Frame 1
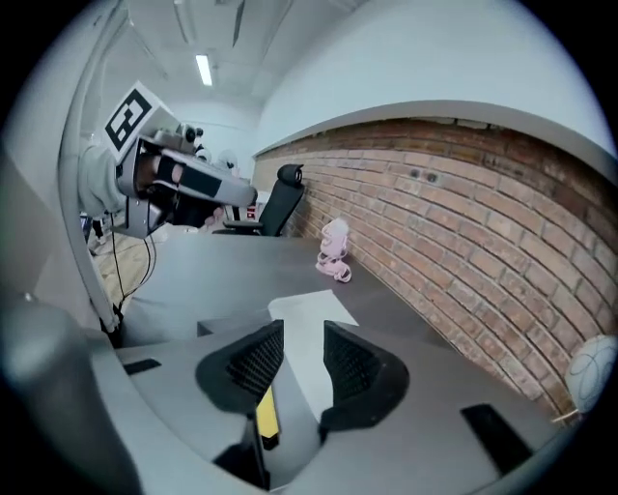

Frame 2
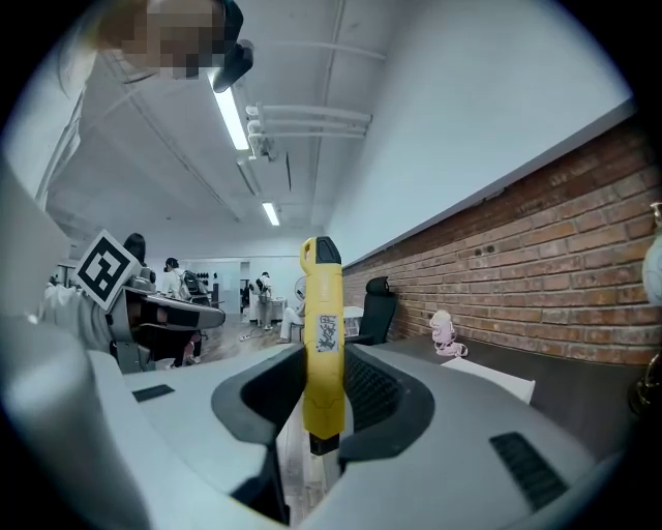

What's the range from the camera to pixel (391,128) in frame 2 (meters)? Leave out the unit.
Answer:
0.978
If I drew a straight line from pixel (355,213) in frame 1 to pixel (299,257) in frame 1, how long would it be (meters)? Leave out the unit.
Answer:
0.378
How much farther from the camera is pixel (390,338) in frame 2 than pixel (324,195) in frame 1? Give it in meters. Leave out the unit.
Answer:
0.469
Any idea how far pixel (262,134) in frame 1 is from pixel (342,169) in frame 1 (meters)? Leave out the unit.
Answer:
2.595
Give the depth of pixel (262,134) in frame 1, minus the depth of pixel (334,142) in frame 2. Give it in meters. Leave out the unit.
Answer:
0.461
